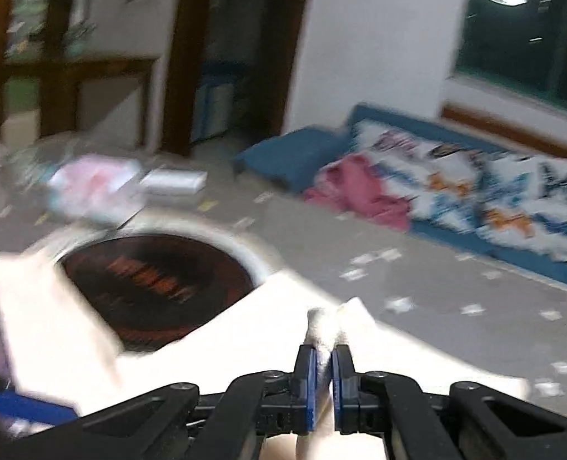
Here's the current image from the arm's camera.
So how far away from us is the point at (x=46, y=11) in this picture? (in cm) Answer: 257.4 cm.
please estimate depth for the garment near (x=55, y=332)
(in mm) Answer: 326 mm.
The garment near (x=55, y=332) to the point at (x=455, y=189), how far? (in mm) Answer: 1692 mm.
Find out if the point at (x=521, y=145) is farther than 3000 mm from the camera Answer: No.
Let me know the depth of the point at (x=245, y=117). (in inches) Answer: 156.4 in.
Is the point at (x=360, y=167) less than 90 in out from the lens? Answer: Yes.
